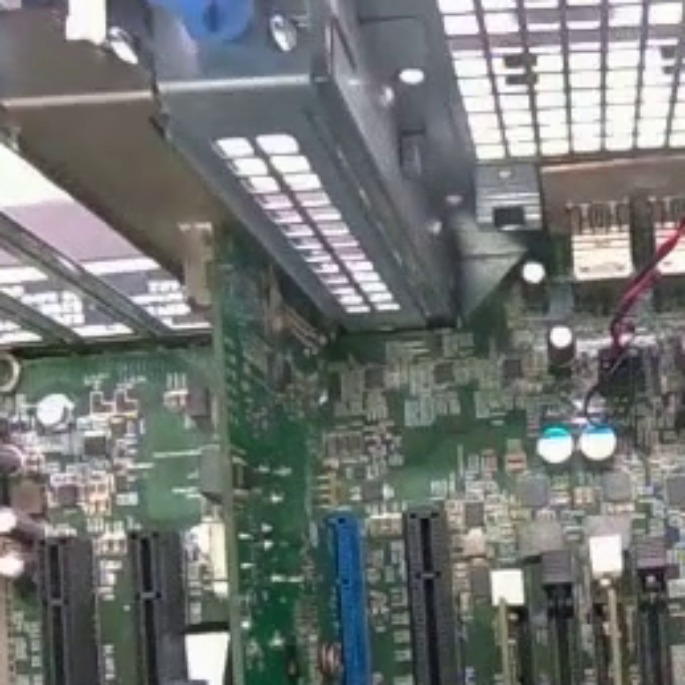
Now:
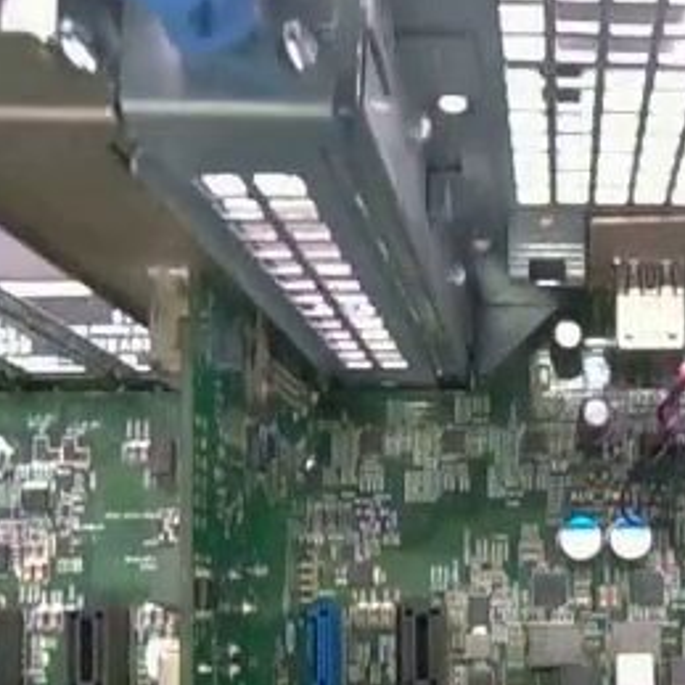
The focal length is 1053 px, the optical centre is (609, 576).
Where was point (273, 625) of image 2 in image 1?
[298, 516]
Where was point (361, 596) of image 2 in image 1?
[373, 509]
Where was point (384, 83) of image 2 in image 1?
[351, 60]
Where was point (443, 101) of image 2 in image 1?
[403, 75]
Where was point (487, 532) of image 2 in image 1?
[477, 448]
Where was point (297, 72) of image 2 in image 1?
[283, 53]
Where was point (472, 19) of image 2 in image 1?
[417, 6]
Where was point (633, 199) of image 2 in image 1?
[573, 148]
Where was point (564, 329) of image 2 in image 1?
[530, 269]
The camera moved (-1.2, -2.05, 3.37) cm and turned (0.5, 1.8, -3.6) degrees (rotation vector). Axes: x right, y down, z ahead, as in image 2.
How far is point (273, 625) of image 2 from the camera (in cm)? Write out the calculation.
Same point in image 1: (298, 516)
Lens distortion: small
Corrected for the turn = (298, 516) rotated by (-0.5, -1.8, 3.6) degrees = (266, 504)
Disparity in y = 504 − 625 = -121 px
Pixels from centre = 504 − 576 = -72 px
Depth = (focal length × move down − pixels from centre × move ahead) / disparity = (1053 × (-2.05) − (-72) × 3.37) / (-121) = (-2158.65 − (-242.64)) / (-121) = -1916.01 / (-121) = 15.8 cm
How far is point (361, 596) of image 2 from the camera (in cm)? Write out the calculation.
Same point in image 1: (373, 509)
Lens distortion: small
Corrected for the turn = (373, 509) rotated by (-0.5, -1.8, 3.6) degrees = (343, 502)
Disparity in y = 502 − 596 = -94 px
Pixels from centre = 502 − 576 = -74 px
Depth = (focal length × move down − pixels from centre × move ahead) / disparity = (1053 × (-2.05) − (-74) × 3.37) / (-94) = (-2158.65 − (-249.38)) / (-94) = -1909.27 / (-94) = 20.3 cm
